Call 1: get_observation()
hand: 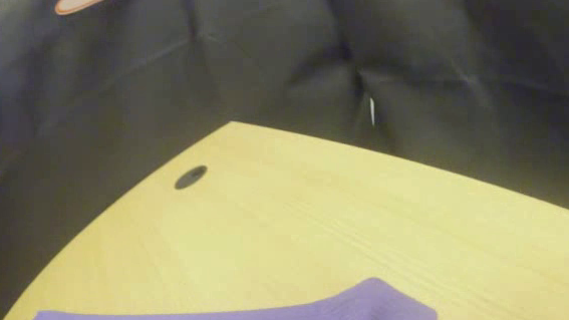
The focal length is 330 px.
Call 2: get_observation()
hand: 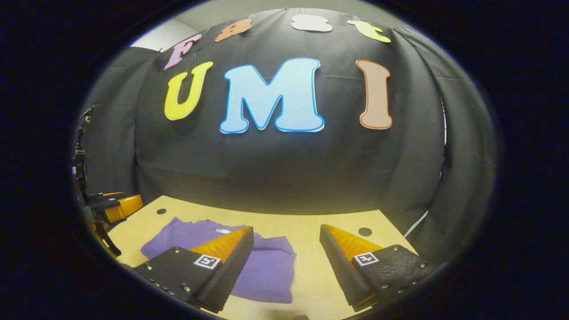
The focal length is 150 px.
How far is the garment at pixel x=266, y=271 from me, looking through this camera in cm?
23.2 cm

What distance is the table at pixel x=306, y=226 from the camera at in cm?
43.2 cm

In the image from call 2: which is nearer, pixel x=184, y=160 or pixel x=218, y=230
pixel x=218, y=230

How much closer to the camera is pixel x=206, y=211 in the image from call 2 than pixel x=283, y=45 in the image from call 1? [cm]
11.9 cm

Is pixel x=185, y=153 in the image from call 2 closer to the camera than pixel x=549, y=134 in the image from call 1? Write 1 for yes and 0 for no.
0

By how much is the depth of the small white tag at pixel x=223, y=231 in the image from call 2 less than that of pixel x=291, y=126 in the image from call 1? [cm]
28.7 cm

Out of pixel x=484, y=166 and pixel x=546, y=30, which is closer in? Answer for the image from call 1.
pixel x=546, y=30

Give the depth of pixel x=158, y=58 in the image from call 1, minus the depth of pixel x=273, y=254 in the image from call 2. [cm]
22.4 cm

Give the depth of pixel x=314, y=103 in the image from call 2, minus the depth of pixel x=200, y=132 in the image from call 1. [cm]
-19.0 cm

